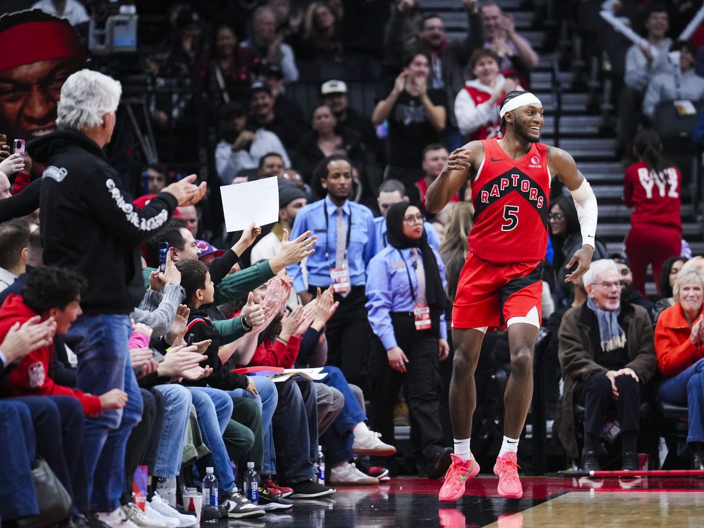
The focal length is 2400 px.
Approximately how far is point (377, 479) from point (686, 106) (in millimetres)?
10268

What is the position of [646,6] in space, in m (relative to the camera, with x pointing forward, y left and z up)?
(26.88, -3.30, 2.88)

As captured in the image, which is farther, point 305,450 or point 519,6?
point 519,6

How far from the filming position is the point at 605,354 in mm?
16526

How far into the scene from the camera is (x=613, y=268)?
16.6m

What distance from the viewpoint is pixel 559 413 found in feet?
54.4

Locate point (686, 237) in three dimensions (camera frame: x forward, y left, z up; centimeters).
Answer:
(2460, -343, 27)

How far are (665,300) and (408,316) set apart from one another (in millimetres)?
1881

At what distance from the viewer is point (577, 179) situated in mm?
13015

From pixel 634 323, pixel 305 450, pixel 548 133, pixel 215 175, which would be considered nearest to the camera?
pixel 305 450

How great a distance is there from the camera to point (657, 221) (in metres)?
21.2

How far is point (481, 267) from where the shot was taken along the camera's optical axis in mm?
12575

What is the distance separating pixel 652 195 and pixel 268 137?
3616mm

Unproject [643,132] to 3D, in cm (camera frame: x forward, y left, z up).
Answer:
(2116, -257, 116)

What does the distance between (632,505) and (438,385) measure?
15.6ft

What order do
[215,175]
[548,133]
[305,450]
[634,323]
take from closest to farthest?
[305,450] → [634,323] → [215,175] → [548,133]

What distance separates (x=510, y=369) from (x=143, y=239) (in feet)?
25.9

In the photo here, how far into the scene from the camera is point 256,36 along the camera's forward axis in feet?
84.2

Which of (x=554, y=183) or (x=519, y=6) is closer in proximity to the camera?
(x=554, y=183)

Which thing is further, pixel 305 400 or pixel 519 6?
pixel 519 6

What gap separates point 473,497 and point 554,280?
6.59 m

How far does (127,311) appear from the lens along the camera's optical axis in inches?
381

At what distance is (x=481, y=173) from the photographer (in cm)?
1254
